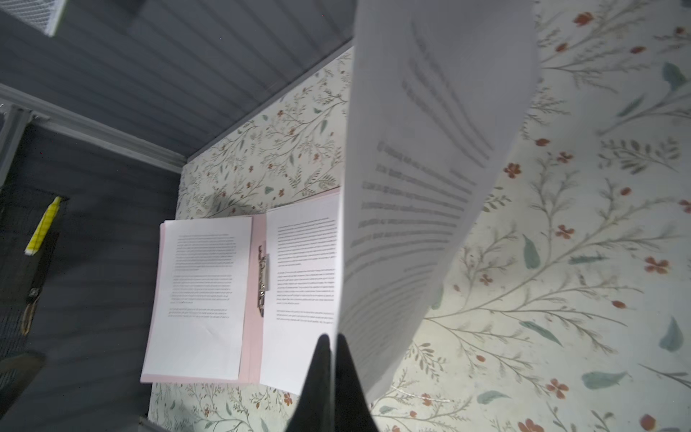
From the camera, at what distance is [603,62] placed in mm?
260

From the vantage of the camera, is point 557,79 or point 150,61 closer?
point 557,79

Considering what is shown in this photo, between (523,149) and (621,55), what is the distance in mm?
118

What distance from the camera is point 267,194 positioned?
1.805ft

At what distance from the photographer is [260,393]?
438 mm

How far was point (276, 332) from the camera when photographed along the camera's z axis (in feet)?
1.441

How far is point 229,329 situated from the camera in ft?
1.587

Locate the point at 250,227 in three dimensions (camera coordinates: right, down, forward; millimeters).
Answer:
(-183, 35, 534)

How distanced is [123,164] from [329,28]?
0.738 m

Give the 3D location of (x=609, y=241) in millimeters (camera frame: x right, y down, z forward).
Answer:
(263, 27, 230)

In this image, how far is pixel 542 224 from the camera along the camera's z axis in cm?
26.1

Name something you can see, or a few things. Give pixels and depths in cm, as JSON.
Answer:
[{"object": "pale pink folder", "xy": [254, 337], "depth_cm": 46.8}, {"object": "metal clip", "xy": [263, 276], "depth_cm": 48.4}]

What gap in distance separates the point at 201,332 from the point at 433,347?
444 mm

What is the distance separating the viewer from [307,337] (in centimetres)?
40.2

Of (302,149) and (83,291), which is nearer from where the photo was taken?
(302,149)

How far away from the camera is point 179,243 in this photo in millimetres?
548

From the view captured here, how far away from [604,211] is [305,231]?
15.09 inches

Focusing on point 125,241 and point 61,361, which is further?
point 125,241
